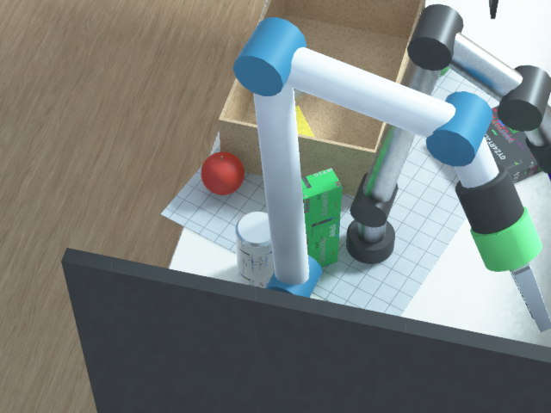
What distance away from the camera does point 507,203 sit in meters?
1.575

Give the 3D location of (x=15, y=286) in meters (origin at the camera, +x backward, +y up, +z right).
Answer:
(-3.053, -0.190, -0.621)

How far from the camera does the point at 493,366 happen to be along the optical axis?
4.770 feet

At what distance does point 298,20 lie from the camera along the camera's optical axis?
2.347 metres

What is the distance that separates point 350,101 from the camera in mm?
1513

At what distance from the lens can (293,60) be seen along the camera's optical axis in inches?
58.31

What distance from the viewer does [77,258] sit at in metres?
1.509

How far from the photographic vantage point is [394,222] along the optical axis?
206.9 centimetres

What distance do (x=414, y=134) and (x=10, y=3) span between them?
2.137m

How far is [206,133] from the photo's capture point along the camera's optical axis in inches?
131.56

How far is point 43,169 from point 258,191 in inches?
50.91

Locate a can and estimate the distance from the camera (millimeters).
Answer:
[254,249], 1901 millimeters

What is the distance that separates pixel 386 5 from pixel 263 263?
23.43 inches

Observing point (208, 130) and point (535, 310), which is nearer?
point (535, 310)

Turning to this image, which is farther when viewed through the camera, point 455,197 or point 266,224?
point 455,197

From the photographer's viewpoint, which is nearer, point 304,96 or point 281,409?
point 281,409

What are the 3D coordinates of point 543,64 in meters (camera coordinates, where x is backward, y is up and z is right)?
(-2.283, 0.252, 0.478)

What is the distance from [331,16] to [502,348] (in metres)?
1.038
